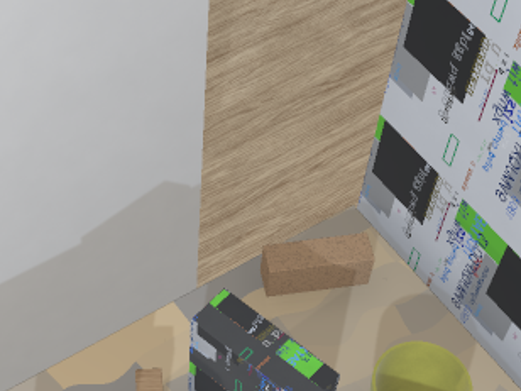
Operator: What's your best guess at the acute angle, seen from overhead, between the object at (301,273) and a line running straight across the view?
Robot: around 11°
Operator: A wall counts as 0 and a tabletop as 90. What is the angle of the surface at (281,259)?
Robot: around 90°
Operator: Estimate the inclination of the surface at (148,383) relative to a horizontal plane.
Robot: around 1°
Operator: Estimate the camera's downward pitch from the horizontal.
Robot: around 52°
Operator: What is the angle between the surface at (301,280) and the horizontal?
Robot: around 90°
